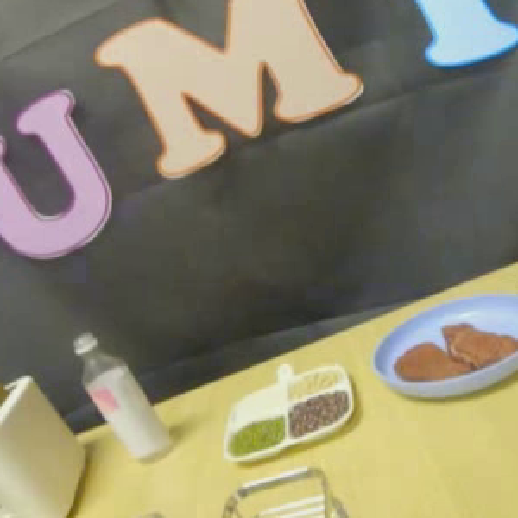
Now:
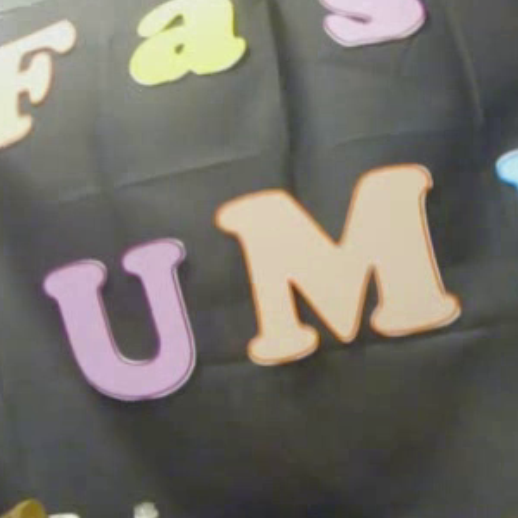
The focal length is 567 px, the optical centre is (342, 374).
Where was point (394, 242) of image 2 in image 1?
[280, 37]
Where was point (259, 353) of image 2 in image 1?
[169, 167]
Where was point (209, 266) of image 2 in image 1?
[101, 103]
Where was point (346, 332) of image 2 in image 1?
[251, 127]
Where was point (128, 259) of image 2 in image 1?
[22, 122]
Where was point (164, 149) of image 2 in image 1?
[30, 15]
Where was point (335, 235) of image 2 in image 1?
[219, 44]
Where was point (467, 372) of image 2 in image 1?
[384, 145]
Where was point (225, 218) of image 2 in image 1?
[105, 55]
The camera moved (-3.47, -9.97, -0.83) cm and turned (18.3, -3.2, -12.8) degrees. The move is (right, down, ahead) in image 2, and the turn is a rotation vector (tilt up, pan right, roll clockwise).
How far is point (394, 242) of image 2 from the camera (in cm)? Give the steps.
Same point in image 1: (280, 37)
Lens distortion: too large to triangulate
Depth by eye: about 93.6 cm
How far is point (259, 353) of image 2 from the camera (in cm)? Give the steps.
Same point in image 1: (169, 167)
Lens distortion: too large to triangulate
Depth by eye: about 97.6 cm
